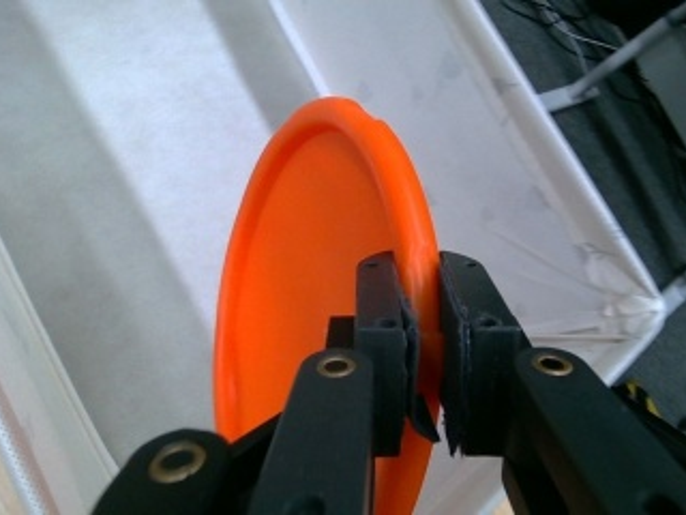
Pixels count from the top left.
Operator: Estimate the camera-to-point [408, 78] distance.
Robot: 332 mm
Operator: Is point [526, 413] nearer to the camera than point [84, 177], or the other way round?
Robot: point [526, 413]
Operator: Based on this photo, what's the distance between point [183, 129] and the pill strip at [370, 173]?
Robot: I can't find the pill strip in this picture.
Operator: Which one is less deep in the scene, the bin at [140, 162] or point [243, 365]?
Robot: point [243, 365]
